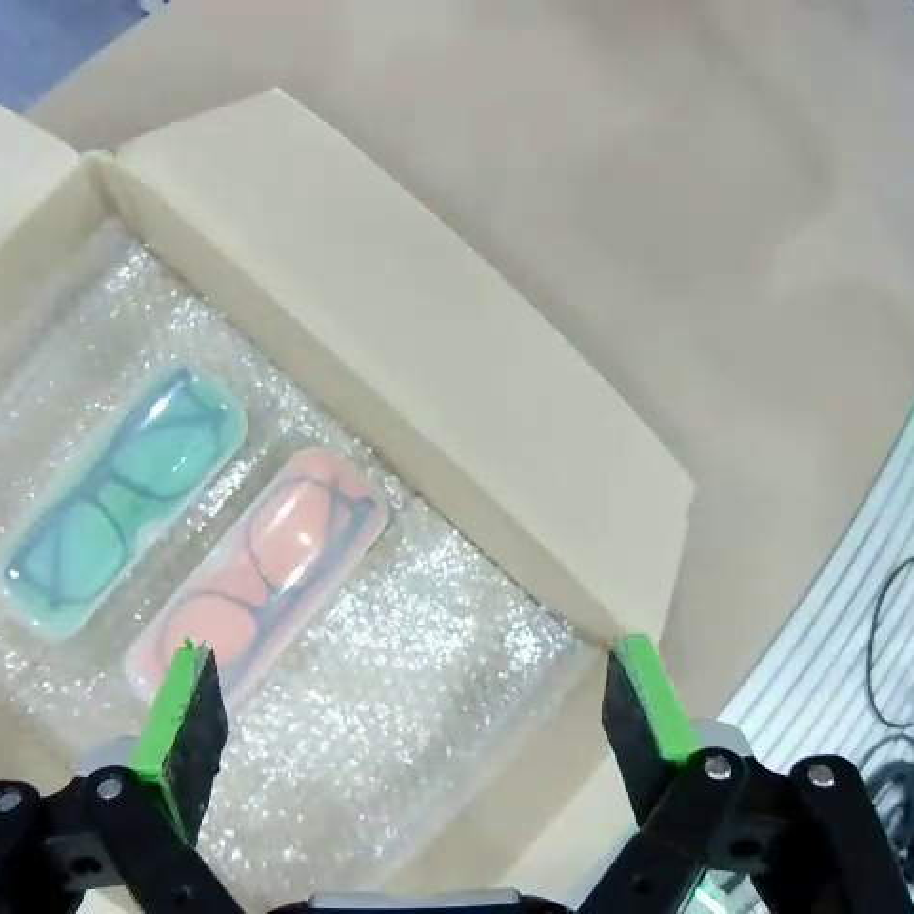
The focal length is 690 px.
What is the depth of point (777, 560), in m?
0.42
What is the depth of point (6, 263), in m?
0.29
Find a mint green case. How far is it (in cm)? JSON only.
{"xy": [119, 505], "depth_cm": 32.6}
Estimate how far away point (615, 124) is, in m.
0.41
